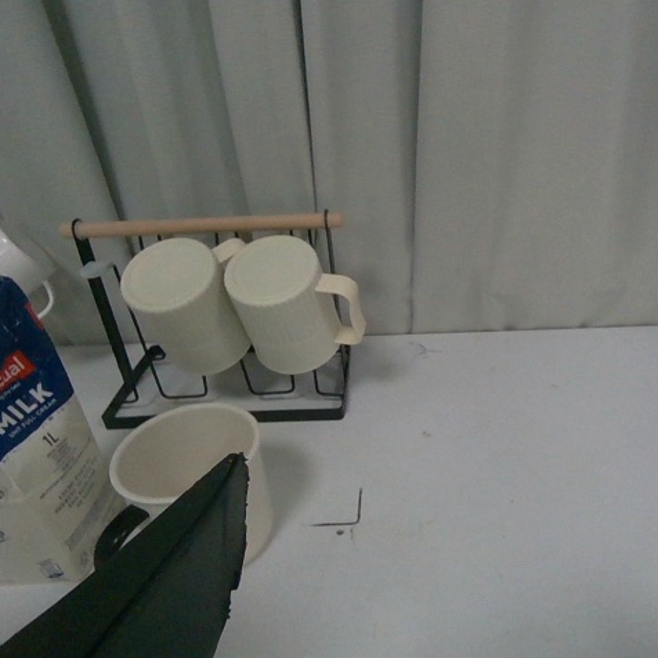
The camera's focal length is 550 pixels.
**how much up/down does the arm need to go, in the gripper frame, to face the milk carton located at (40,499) straight on
Tell me briefly.**
A correction of 17.8 centimeters down.

**how far is the small white mug located at (173,285) off the gripper centerline, left or right? Tell me briefly.**
Estimate: 18.0 centimeters to the left.

**how much further forward from the gripper tips to the small white mug located at (173,285)
Tell me briefly.**
29.1 centimeters.

